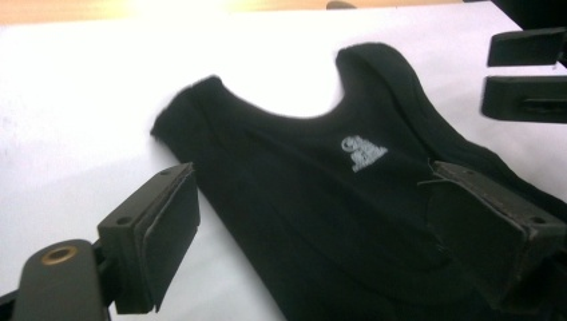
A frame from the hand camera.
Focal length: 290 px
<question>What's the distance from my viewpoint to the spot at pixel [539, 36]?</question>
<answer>~194 millimetres</answer>
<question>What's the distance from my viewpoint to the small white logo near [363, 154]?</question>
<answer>~195 millimetres</answer>
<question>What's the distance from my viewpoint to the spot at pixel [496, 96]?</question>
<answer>~153 millimetres</answer>
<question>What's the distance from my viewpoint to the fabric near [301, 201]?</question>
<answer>~163 millimetres</answer>
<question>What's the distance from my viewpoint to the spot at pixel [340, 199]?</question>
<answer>~171 millimetres</answer>
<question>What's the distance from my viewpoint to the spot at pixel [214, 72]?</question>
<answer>~196 millimetres</answer>
